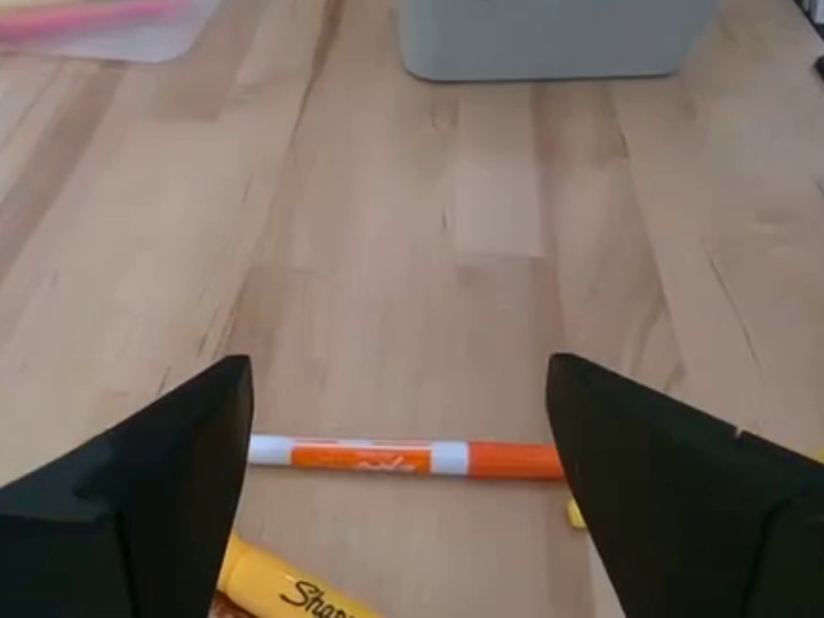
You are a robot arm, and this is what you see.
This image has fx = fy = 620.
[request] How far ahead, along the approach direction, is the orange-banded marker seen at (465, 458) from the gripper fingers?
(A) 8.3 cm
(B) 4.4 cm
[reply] A
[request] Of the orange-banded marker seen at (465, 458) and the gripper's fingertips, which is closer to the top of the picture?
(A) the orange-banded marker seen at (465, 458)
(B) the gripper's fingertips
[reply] B
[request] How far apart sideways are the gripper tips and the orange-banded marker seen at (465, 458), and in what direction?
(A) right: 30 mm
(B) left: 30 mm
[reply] A
